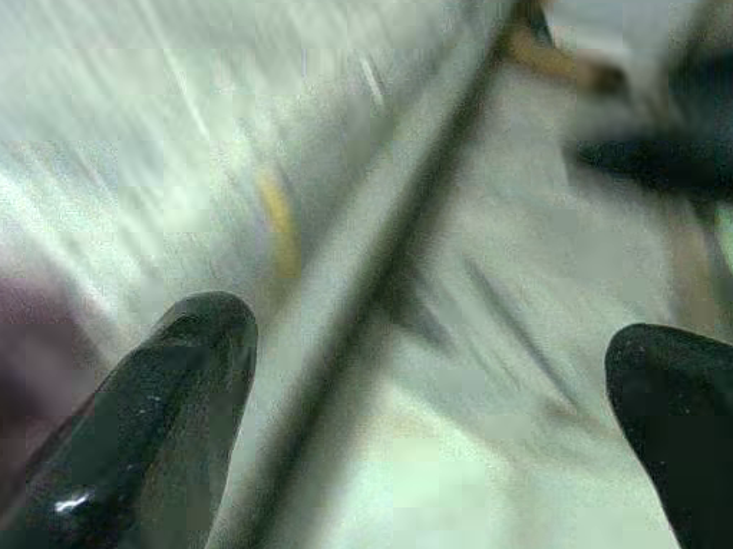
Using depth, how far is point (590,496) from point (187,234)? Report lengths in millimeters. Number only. 678
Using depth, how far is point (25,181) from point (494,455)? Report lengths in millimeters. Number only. 651
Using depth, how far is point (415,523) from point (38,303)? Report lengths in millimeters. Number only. 565
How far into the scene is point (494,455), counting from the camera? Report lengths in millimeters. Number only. 731
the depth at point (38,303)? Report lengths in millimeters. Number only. 170
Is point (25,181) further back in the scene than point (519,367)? No
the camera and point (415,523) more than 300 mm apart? Yes
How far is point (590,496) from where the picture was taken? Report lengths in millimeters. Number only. 713
